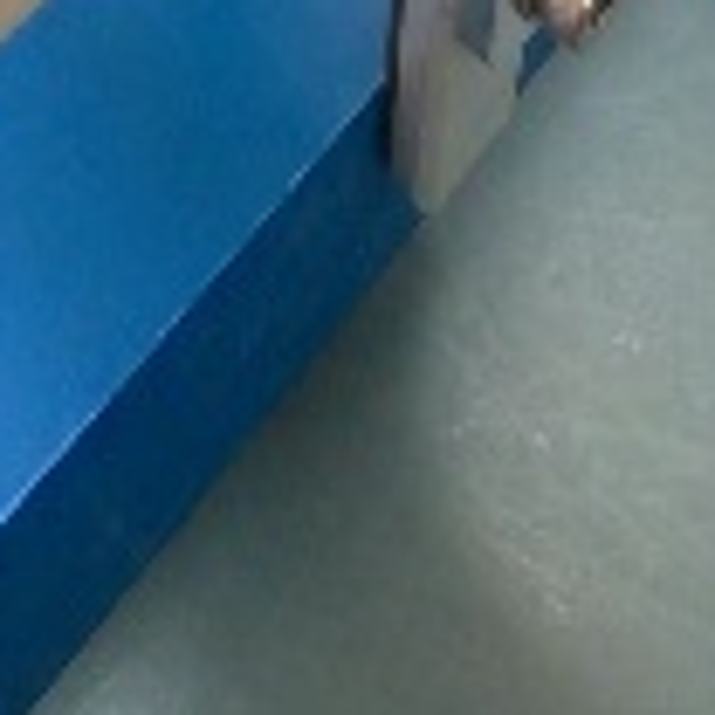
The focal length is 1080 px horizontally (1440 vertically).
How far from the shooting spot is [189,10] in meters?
0.126

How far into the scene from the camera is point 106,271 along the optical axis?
0.370 ft

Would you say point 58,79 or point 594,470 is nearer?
point 58,79

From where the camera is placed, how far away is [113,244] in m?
0.114

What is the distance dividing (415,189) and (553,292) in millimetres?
44

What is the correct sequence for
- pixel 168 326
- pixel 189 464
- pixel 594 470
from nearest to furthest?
pixel 168 326, pixel 189 464, pixel 594 470

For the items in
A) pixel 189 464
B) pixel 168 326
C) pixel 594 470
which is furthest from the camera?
pixel 594 470

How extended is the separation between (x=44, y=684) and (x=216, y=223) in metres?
0.050

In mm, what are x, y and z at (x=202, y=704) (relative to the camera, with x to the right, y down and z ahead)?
(-20, 33, 136)

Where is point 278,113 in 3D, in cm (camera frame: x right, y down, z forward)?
(-0.9, -2.1, 12.1)

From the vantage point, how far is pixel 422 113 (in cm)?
11.9

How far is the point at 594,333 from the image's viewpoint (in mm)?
162

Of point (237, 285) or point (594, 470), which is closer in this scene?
point (237, 285)

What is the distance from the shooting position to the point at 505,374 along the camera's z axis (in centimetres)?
15.8

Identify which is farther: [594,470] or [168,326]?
[594,470]

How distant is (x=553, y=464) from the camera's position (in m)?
0.154

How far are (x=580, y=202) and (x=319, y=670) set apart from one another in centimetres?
6.9

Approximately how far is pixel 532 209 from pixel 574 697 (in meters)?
0.056

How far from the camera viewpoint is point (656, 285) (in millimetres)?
166

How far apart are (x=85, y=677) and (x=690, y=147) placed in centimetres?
11.2

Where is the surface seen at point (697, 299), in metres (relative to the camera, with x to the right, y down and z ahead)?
(0.051, -0.007, 0.166)

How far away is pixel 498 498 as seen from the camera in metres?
0.151

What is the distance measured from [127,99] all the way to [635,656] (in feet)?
0.276
